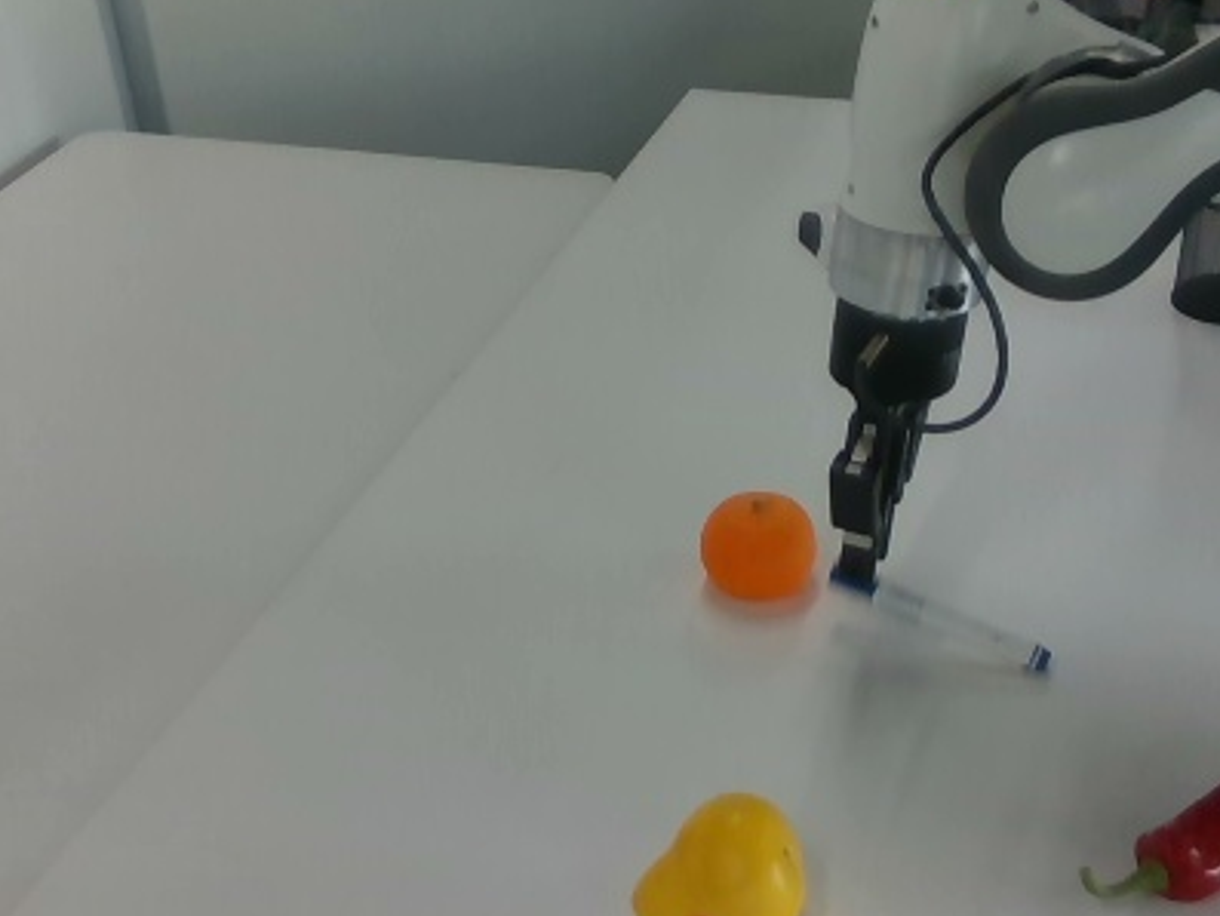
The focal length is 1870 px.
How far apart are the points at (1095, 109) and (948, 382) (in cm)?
22.1
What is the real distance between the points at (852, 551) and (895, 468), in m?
0.06
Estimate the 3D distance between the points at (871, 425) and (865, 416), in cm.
0.7
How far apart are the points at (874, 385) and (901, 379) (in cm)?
1.6
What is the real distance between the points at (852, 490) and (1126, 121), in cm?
27.2
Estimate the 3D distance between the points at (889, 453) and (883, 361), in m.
0.06
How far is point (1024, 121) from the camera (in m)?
0.88
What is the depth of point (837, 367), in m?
1.06
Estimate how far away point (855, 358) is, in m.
1.05
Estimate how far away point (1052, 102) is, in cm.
87.4
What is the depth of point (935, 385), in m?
1.05
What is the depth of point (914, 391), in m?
1.05
